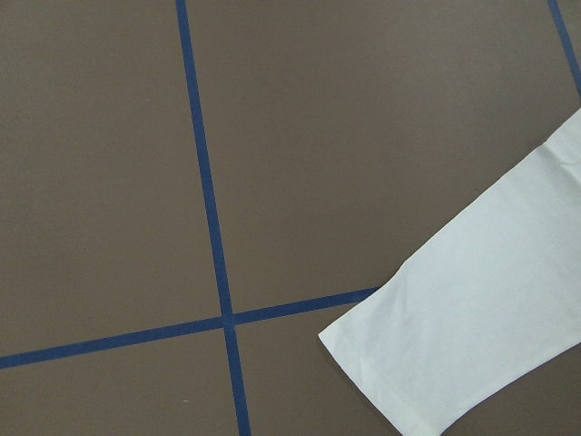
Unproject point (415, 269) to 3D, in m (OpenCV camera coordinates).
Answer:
(0.116, 0.045, 0.393)

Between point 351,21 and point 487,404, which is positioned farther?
point 351,21

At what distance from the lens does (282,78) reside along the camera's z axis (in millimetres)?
424

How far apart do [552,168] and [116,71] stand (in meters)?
0.442

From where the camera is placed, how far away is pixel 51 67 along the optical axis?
0.411m

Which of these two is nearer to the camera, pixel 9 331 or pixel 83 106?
pixel 9 331

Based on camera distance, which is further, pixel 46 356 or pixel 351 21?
pixel 351 21

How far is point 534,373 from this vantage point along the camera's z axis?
382 mm

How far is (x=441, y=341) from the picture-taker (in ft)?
1.252

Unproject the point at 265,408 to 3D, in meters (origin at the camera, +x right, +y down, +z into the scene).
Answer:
(-0.022, 0.162, 0.364)

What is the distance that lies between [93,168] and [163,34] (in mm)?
152

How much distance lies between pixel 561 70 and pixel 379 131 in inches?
8.38

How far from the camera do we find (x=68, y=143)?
0.397 metres

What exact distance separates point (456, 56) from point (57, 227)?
42.7cm

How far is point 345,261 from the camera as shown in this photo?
393mm

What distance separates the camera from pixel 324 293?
386 mm

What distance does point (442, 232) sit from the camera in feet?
1.317

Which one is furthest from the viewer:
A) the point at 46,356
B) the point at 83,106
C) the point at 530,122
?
the point at 530,122

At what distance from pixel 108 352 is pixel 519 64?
49.2 cm

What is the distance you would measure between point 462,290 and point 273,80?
272 mm

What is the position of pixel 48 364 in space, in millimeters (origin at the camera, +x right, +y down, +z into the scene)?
(-207, 123, 360)

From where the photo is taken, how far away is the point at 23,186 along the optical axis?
38.7 cm

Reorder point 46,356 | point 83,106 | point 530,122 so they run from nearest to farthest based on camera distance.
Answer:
point 46,356
point 83,106
point 530,122
